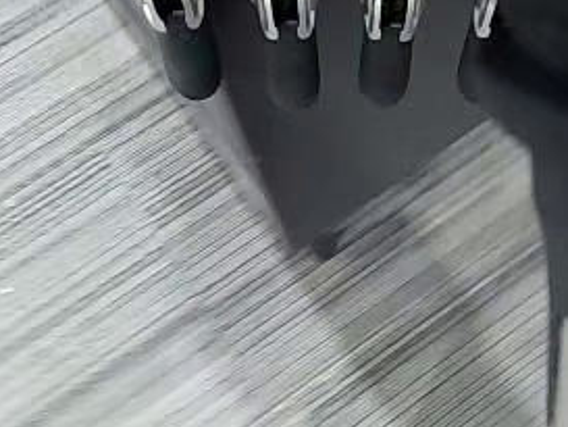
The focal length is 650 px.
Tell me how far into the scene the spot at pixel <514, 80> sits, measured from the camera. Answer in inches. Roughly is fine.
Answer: Approx. 3 in
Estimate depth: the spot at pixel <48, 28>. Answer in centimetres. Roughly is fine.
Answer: Approx. 73 cm
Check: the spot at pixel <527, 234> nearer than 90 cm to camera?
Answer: Yes
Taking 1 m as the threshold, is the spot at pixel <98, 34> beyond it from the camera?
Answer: No
